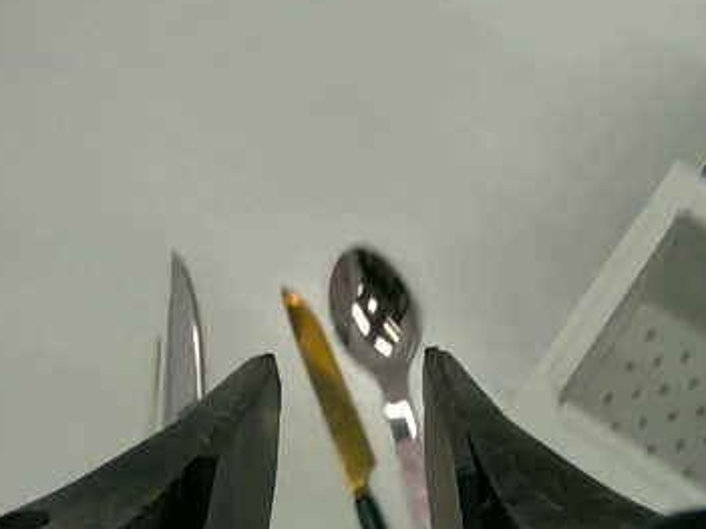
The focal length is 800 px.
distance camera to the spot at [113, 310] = 44.8 cm.
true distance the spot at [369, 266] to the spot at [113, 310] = 14.9 cm.
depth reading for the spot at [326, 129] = 45.6 cm.
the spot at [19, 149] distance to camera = 50.0 cm.
